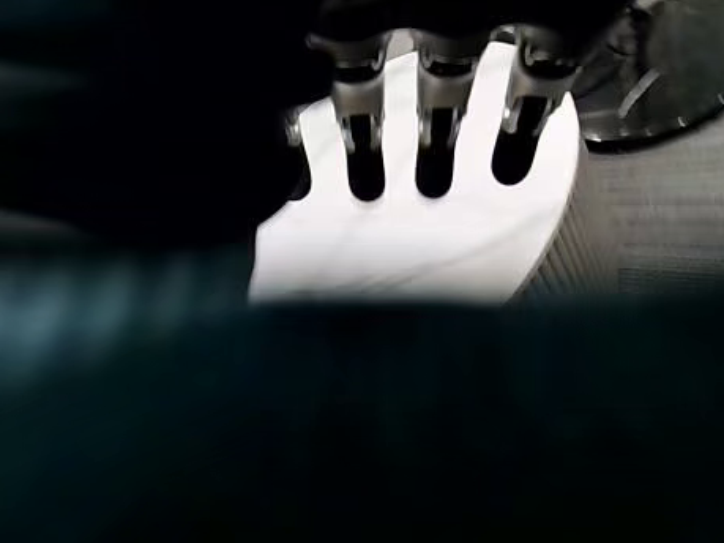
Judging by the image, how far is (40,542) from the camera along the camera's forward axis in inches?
3.19

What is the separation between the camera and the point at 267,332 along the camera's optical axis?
0.10 m

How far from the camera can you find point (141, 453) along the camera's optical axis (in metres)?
0.10

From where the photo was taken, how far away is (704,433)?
0.08 meters

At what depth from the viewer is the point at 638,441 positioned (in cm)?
7.7

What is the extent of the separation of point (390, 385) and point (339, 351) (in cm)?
1.1

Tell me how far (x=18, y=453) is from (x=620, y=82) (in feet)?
3.08

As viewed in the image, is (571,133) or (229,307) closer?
(229,307)

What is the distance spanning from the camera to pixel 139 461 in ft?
0.31

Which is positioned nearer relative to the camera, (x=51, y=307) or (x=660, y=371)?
(x=660, y=371)

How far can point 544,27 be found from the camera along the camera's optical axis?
5.6 centimetres

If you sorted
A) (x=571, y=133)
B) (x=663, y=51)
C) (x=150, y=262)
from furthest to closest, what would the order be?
(x=663, y=51) > (x=571, y=133) > (x=150, y=262)

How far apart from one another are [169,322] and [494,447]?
0.08m

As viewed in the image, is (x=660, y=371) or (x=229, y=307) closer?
(x=660, y=371)

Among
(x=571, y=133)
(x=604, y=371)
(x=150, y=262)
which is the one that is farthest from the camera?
(x=571, y=133)

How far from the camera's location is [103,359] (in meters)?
0.11

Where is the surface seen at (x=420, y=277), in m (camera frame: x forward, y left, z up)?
(0.479, -0.057, -0.006)

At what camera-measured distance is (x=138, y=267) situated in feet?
0.22

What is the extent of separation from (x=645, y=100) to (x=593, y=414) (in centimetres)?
85.5

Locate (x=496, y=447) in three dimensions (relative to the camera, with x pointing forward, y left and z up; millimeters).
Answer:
(80, -22, -28)

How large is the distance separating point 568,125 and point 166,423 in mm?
491

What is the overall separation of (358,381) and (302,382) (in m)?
0.01

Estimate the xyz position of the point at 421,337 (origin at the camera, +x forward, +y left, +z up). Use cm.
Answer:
(9.3, -1.1, -1.2)
